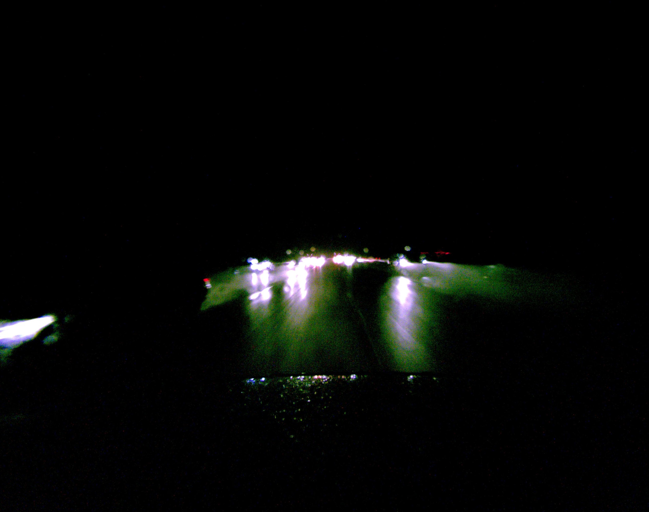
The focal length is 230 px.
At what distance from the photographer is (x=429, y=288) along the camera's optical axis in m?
10.9

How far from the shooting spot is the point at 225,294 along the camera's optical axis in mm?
10947

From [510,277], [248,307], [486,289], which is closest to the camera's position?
[248,307]

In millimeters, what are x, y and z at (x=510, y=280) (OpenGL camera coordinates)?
(9766, -1159, -12055)

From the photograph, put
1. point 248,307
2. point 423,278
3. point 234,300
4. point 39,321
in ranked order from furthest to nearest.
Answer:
point 423,278
point 234,300
point 248,307
point 39,321

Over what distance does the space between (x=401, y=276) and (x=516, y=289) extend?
7868 millimetres

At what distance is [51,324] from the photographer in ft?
11.2

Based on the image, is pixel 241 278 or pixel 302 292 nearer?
pixel 302 292

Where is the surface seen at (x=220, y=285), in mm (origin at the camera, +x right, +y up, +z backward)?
(-6811, -1752, -14776)

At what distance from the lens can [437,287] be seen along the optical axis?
1103 cm

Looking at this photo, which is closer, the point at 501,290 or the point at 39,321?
the point at 39,321

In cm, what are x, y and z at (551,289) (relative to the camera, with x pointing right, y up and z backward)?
(936, -129, -945)

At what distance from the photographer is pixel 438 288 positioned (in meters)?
10.4

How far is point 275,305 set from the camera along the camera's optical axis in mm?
8155

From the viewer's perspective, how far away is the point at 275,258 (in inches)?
2904

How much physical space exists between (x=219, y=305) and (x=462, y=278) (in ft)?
44.8

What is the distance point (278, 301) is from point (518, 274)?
12055mm

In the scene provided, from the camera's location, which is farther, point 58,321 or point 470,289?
point 470,289

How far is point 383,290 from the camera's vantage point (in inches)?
412

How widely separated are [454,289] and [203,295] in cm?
990

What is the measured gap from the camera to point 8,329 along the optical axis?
321 centimetres

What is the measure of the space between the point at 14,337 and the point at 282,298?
6.80 m

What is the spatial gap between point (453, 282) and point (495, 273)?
3102 mm
